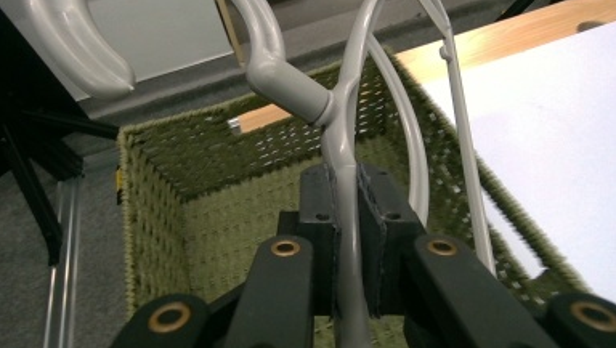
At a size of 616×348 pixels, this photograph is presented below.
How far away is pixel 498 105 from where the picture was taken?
42.6 centimetres

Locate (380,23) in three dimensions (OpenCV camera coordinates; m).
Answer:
(0.336, -0.696, 1.594)

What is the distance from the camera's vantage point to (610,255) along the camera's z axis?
310mm

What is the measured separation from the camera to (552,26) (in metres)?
0.523

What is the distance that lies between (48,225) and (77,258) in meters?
0.136

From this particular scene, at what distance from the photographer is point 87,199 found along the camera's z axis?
116.4cm

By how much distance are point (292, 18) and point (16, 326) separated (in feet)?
5.063

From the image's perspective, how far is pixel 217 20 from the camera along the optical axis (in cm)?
130.8

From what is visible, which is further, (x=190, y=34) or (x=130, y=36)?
(x=190, y=34)

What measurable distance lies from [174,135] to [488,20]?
1653mm

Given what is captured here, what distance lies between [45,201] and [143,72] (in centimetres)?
56.9

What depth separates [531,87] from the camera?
1.432ft

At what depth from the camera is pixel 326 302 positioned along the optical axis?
79mm

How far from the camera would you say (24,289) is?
100.2cm

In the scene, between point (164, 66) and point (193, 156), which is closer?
point (193, 156)

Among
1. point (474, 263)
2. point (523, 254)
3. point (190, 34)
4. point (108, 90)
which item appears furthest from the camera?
point (190, 34)

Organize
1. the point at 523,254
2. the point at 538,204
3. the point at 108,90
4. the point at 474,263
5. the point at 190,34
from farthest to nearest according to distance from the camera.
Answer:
the point at 190,34, the point at 538,204, the point at 523,254, the point at 108,90, the point at 474,263

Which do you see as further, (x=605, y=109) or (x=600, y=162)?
(x=605, y=109)

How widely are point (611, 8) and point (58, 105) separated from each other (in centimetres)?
137.5

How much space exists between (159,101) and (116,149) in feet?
0.852

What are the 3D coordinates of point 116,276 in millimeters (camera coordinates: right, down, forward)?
(-554, 297, 997)

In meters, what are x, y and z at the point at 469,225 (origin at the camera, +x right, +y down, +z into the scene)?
(0.132, 0.042, 0.283)

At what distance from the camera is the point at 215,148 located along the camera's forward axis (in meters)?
0.352
